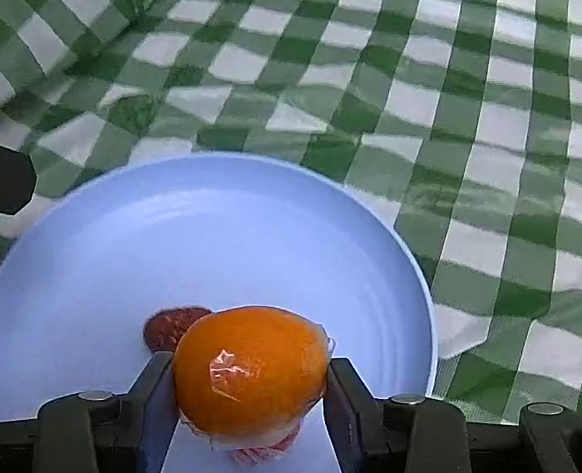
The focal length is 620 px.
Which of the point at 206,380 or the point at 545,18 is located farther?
the point at 545,18

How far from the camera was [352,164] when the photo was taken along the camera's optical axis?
0.347 metres

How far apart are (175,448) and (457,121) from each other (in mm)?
260

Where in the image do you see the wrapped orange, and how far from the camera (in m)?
[251, 371], 0.126 m

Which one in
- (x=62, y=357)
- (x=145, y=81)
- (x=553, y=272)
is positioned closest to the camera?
(x=62, y=357)

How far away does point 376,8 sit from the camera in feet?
1.518

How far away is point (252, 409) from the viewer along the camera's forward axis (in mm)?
125

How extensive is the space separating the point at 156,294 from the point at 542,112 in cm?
27.6

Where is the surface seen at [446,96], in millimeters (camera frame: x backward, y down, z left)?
(-395, -92, -103)

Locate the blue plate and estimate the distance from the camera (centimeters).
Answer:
(342,250), 30.1 centimeters

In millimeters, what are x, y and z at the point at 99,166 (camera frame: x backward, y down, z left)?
(-345, -40, 110)

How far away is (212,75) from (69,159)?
0.378 ft

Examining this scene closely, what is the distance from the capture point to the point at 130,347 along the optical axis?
0.890 ft

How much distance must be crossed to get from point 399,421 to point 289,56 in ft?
1.168

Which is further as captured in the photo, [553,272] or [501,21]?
[501,21]

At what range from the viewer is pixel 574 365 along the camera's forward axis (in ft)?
0.892

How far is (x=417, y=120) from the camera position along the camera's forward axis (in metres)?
0.379

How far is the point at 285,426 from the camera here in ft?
0.430

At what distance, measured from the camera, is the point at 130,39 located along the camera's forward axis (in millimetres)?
424
